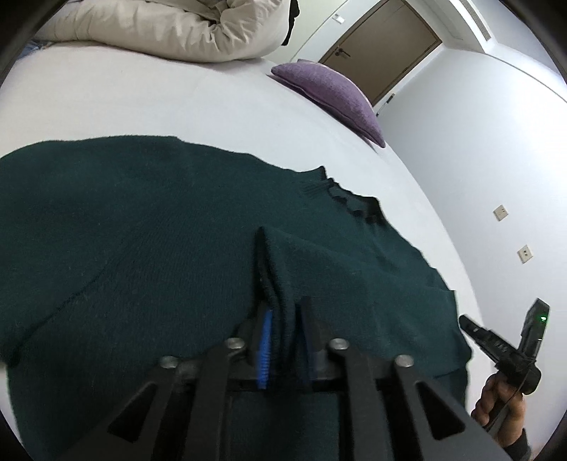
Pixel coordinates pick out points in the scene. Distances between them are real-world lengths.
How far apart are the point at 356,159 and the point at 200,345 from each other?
17.13 inches

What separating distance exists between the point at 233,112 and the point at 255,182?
13.9 centimetres

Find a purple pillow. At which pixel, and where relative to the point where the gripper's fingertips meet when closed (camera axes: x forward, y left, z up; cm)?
(329,92), offset (38.4, -13.7, 48.5)

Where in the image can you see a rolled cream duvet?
[177, 29]

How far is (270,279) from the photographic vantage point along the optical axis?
123 mm

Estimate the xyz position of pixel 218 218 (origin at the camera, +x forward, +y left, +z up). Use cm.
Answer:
(13.1, 4.2, 1.6)

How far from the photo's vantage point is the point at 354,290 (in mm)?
152

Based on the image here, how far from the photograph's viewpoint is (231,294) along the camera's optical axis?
4.36 inches

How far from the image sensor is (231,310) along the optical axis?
10.6 cm

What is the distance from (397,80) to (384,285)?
2.761 m

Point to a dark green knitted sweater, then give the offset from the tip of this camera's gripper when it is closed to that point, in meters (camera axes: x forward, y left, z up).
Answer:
(141, 220), offset (-0.030, 0.079, 0.047)

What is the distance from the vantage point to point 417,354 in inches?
6.51

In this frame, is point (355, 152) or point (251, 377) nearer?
point (251, 377)

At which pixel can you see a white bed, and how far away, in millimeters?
[141,102], 149 millimeters

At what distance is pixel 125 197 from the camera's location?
3.91 inches

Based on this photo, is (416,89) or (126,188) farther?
(416,89)

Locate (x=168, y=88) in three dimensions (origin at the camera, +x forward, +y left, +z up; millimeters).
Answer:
(188, 145, 194)

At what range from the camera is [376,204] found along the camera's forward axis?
0.259 m

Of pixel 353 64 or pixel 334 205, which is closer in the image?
pixel 334 205

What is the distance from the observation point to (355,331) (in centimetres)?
13.5

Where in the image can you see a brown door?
[382, 45]

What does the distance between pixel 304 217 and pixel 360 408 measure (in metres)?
0.154
